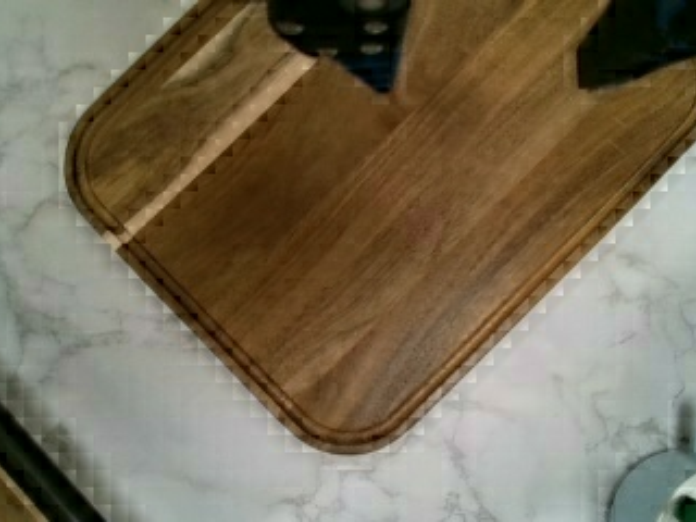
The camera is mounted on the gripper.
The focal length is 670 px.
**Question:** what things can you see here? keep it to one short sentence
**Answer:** a wooden board with rounded corners on a white marbled surface, two dark gripper fingers at the top, a round grey object at the lower right, and a dark edge at the lower left.

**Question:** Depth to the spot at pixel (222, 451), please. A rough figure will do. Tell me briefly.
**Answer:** Maybe 455 mm.

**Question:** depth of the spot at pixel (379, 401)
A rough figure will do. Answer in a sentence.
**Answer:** Its depth is about 442 mm.

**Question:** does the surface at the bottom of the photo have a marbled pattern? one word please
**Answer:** yes

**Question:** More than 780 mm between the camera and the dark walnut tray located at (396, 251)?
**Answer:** No

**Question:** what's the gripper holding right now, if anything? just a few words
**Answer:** nothing that i can see

